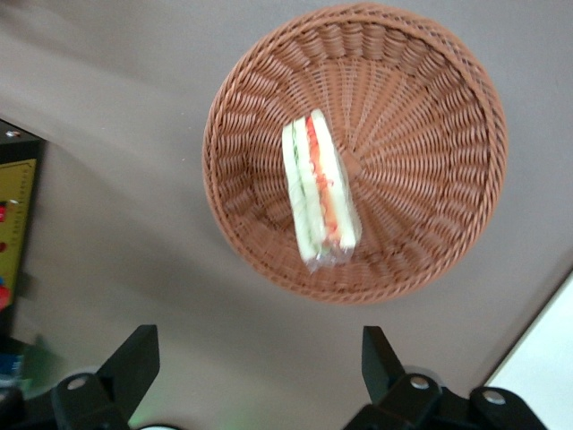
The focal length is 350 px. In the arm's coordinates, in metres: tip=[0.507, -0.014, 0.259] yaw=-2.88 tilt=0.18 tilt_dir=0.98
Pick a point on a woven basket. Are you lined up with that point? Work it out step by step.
Woven basket: pixel (406, 98)
Spot straight below the gripper: (296, 232)
Offset right in the image ≈ 0.103 m
Offset up in the image ≈ 0.114 m
Image right, in the arm's axes = (cos(yaw), sin(yaw)) = (cos(-2.88), sin(-2.88)) = (-0.966, -0.259)
Image up, in the arm's axes = (-sin(yaw), cos(yaw)) = (0.259, -0.966)
Move = offset right × image right + offset up × image up = 0.103 × (-0.966, -0.259) + 0.114 × (0.259, -0.966) = (-0.070, -0.137) m
Target = tip + move = (0.507, -0.014) + (-0.070, -0.137) = (0.437, -0.151) m
Length of the move = √((-0.070)² + (-0.137)²) = 0.154 m
Lined up (within 0.02 m)? 0.154 ≥ 0.02, so no
